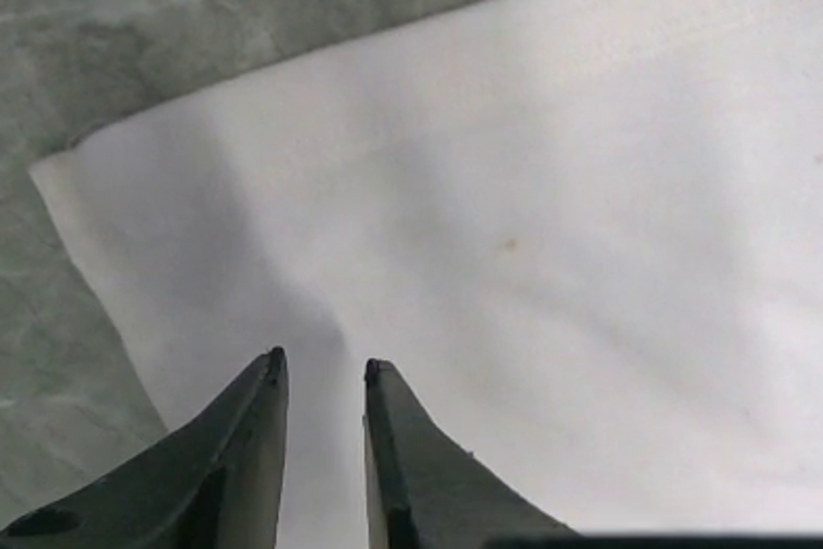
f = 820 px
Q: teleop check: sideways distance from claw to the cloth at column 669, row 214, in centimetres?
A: 7.8 to the right
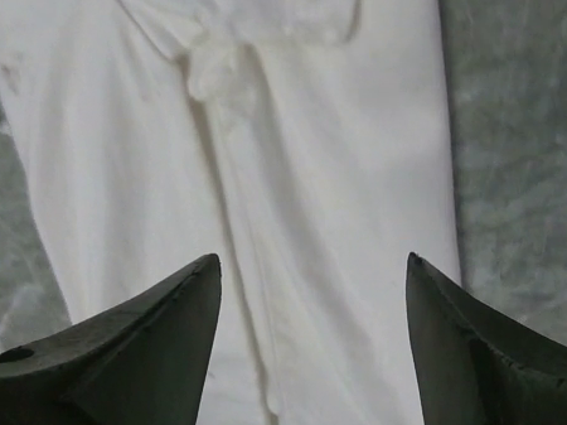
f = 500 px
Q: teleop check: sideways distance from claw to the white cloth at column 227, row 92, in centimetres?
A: 4.4 to the left
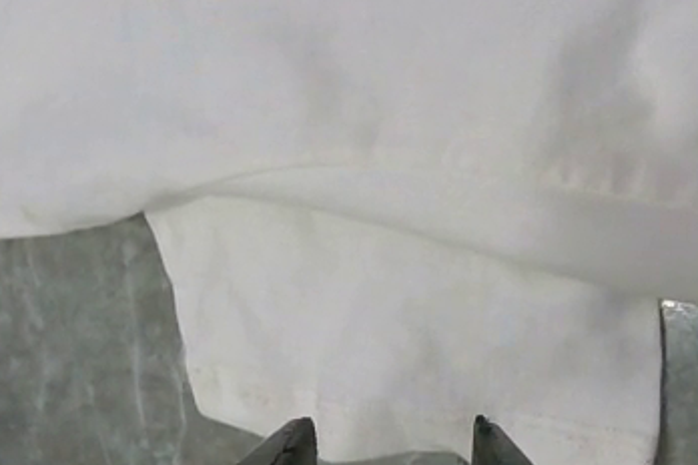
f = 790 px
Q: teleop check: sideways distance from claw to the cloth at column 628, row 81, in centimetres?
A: 5.2 to the right
